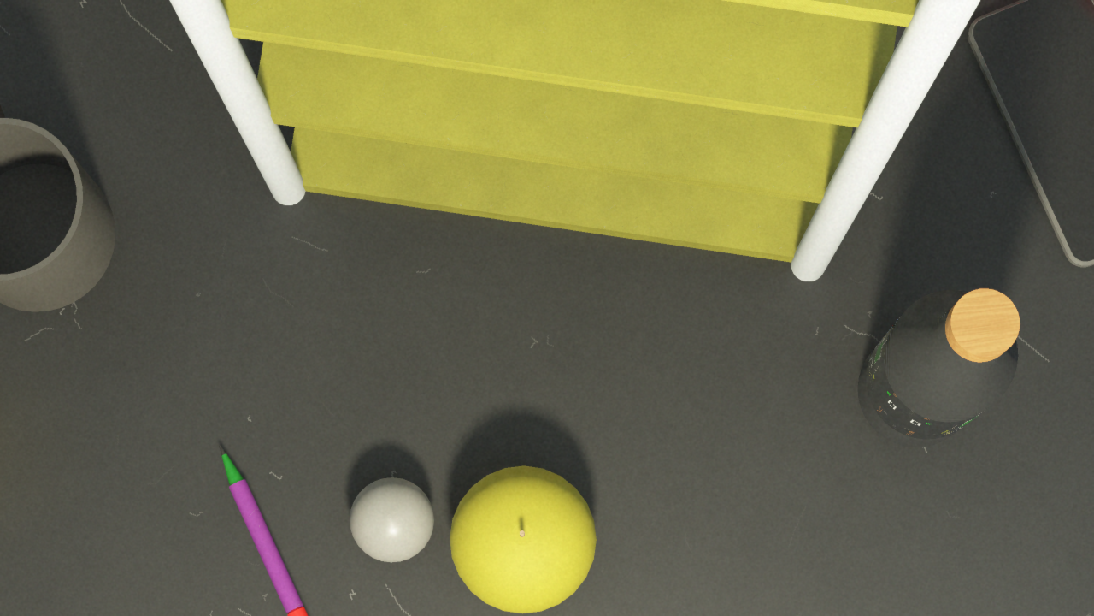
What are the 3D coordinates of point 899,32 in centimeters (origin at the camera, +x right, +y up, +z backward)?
(18.7, 14.6, -142.6)

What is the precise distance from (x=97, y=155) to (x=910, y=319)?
0.45 meters

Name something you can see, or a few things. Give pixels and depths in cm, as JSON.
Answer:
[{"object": "pen", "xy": [262, 540], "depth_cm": 137.5}]

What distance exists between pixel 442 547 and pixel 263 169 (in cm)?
21.8

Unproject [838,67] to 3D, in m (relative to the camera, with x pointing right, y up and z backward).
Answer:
(0.118, 0.097, -1.082)

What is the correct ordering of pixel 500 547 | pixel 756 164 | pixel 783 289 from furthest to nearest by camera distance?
pixel 783 289 → pixel 500 547 → pixel 756 164

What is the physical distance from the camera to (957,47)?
1.42 m

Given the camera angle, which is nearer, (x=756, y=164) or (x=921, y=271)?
(x=756, y=164)

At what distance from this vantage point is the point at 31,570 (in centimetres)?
138.3

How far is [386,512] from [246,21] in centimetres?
34.0

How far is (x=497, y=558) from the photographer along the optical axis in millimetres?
1318

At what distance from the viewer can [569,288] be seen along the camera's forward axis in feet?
4.61

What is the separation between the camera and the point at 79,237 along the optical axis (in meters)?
1.32

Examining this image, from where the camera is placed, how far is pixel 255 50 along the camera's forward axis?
1.43m

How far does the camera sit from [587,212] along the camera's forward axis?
139.5 centimetres

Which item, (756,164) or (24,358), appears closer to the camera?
(756,164)

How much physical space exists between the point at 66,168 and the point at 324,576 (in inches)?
9.97

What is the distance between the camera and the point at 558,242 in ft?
4.62
